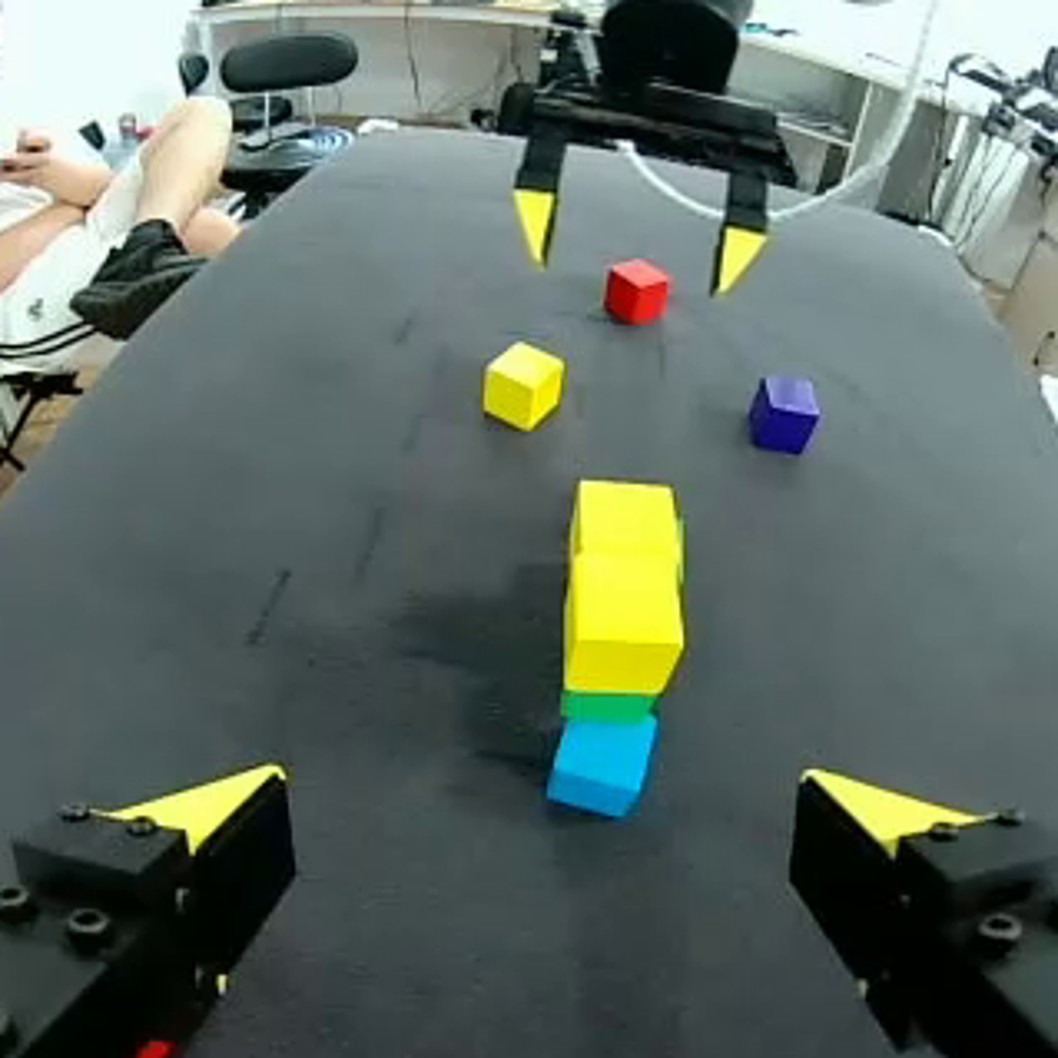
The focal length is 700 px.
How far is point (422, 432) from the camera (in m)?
0.366
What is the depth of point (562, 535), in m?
0.329
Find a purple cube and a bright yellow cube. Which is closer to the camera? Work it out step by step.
Purple cube: pixel (784, 409), depth ~ 36.4 cm
Bright yellow cube: pixel (621, 519), depth ~ 22.1 cm
Comparison: 22.1 < 36.4
Answer: bright yellow cube
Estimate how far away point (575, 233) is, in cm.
54.2
